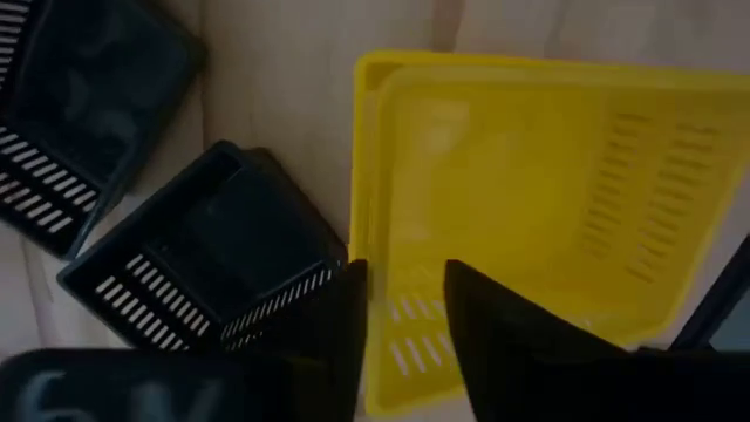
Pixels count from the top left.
| the small black slatted basket at pixel (100, 59) above/below tool axis (wrist cam) (millimetres; count up as positive) | +66 |
| TCP to the small black slatted basket at pixel (100, 59) along tool axis (millimetres) | 139 |
| the small black slatted basket at pixel (100, 59) left/right of gripper | left |
